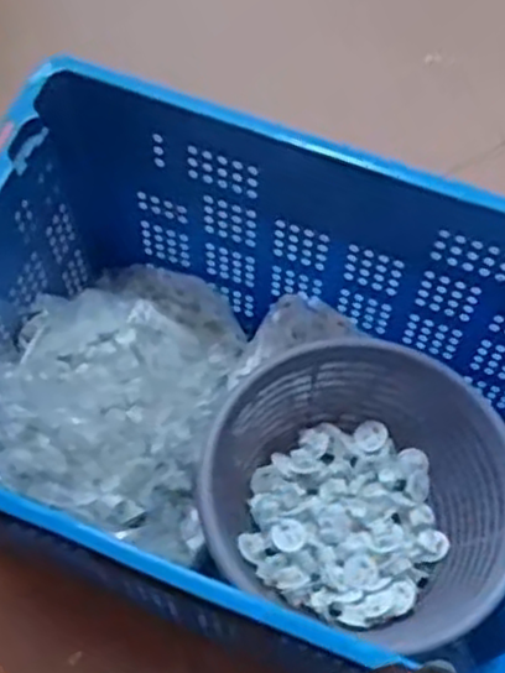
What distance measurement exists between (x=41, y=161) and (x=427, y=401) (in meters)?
0.432

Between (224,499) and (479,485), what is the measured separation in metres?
0.251

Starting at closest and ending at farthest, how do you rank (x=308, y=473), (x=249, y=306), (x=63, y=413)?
(x=63, y=413) → (x=308, y=473) → (x=249, y=306)

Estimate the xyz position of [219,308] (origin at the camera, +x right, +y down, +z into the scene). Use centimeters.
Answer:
(-3.6, -2.8, 99.5)

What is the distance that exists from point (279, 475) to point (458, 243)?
27.0 cm

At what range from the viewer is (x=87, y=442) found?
815mm

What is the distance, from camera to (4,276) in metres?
0.820

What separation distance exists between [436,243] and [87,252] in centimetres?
37.7

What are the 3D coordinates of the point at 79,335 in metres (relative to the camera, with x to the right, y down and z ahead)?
(-0.163, 0.000, 0.844)

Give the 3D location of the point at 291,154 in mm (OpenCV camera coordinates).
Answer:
(32, -152, 799)

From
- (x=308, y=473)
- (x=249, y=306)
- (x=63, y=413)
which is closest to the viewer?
(x=63, y=413)

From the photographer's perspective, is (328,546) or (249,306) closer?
(328,546)

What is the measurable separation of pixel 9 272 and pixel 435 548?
0.485 m

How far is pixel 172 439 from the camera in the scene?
2.759 feet

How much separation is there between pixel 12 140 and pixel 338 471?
43.0 centimetres

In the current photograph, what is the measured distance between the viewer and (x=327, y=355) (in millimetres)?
864

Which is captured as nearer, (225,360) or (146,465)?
(146,465)

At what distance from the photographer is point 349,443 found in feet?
2.982

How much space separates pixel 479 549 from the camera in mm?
833

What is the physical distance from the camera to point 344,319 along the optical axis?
0.945m

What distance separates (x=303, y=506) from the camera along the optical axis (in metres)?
0.865

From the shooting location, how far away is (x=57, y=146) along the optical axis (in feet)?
2.786
